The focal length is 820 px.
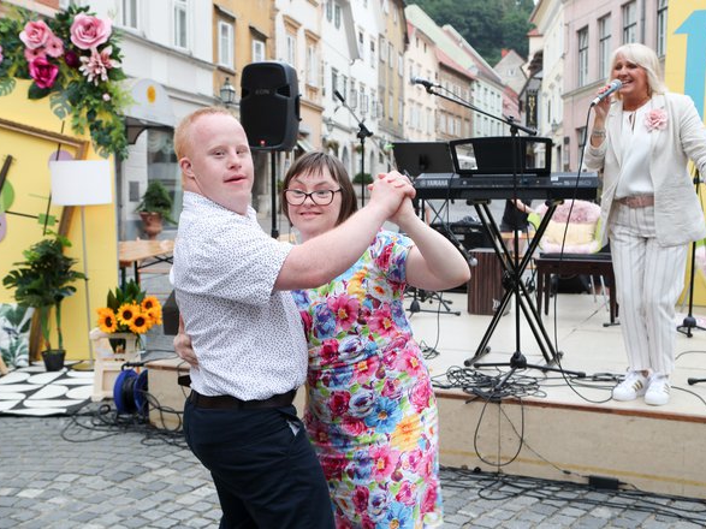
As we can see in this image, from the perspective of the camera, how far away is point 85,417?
499 cm

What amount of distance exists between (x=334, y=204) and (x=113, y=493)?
7.33ft

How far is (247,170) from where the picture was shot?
1769 mm

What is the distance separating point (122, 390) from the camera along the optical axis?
4839 mm

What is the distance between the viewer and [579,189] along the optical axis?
159 inches

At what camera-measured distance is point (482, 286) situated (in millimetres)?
7143

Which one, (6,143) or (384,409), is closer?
(384,409)

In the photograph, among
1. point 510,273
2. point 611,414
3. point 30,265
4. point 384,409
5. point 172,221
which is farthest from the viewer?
point 172,221

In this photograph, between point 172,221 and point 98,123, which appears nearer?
point 98,123

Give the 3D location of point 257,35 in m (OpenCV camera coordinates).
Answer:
(-2.66, -6.42, 22.98)

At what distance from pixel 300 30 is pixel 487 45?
48700 mm

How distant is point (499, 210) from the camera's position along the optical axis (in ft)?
70.6

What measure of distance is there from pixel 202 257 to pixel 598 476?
2.60 m

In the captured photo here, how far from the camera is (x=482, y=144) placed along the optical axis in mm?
4139

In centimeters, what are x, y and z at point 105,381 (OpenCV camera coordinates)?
(-164, 77, 543)

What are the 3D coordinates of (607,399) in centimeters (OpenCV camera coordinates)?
(118, 63, 378)

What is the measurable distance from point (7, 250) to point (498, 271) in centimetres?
401

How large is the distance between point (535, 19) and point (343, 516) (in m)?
46.7

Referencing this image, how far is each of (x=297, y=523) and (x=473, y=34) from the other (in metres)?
71.0

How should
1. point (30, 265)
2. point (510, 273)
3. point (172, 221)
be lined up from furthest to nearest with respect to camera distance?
1. point (172, 221)
2. point (30, 265)
3. point (510, 273)

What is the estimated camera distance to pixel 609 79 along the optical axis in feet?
12.6

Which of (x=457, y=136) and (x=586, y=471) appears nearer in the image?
(x=586, y=471)

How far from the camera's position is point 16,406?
5.23m
